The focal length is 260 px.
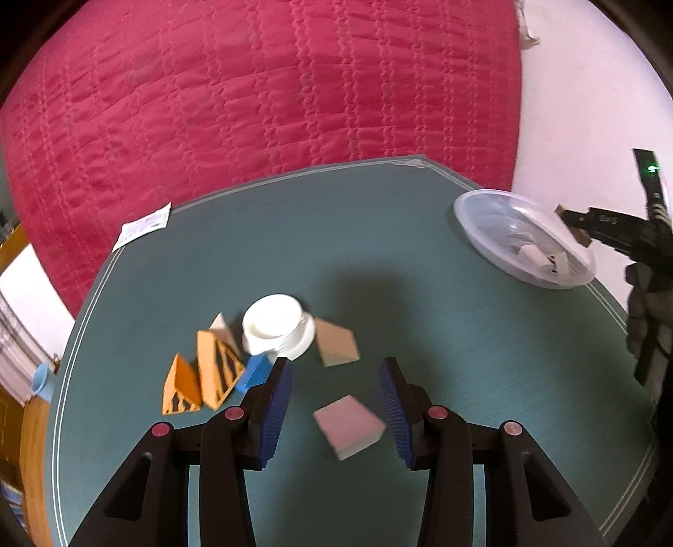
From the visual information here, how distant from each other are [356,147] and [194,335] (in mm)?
570

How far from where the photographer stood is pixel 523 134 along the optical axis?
643 mm

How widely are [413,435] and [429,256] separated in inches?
9.82

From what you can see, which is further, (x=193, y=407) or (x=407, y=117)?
(x=407, y=117)

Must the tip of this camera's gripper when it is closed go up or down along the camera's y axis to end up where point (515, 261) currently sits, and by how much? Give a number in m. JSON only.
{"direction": "up", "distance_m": 0.070}

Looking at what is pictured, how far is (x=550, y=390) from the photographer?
153 millimetres

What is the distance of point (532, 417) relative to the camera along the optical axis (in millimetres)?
142

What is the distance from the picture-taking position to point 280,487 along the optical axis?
13.2cm

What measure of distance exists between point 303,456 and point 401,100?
73.4 cm

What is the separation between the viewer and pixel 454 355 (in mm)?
193

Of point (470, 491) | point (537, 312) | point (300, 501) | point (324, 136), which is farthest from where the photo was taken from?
point (324, 136)

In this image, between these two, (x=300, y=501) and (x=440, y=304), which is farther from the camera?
(x=440, y=304)

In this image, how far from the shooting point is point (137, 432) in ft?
0.496

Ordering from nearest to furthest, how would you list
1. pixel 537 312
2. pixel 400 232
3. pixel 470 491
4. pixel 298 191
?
pixel 470 491
pixel 537 312
pixel 400 232
pixel 298 191

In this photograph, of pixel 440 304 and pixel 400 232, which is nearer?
pixel 440 304

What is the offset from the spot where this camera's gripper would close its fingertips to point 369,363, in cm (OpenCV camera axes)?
(2.4, 1.8, 6.6)

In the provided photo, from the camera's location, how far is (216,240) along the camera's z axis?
35.1 centimetres

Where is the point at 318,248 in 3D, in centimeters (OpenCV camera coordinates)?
(-2.5, -5.7, 31.1)

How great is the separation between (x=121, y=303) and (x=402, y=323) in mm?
368

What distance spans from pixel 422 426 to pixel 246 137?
0.614 metres

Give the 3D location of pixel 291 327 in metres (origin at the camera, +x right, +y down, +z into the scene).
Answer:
(-0.037, 0.025, 0.200)

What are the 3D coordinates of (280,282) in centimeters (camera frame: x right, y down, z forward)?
(-6.2, -1.5, 27.2)

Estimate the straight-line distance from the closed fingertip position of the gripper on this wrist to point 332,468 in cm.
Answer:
7.8

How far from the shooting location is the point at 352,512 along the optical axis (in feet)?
0.388

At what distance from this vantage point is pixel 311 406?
0.175 m

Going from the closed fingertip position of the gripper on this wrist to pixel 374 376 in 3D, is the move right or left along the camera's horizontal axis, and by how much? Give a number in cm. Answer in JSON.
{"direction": "right", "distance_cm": 2.8}

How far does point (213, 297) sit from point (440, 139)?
71.6 cm
